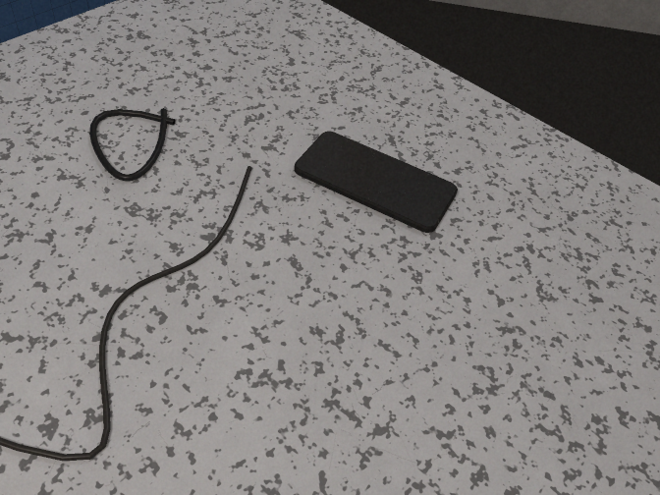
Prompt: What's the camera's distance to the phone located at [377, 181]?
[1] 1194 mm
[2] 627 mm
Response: 2

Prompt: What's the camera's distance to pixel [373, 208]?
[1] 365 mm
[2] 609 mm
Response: 2

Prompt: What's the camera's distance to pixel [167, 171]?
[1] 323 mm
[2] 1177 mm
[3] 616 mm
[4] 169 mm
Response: 3

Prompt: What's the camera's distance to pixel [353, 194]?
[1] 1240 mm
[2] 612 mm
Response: 2

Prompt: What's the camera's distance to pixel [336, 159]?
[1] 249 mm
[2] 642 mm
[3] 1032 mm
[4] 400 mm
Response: 2

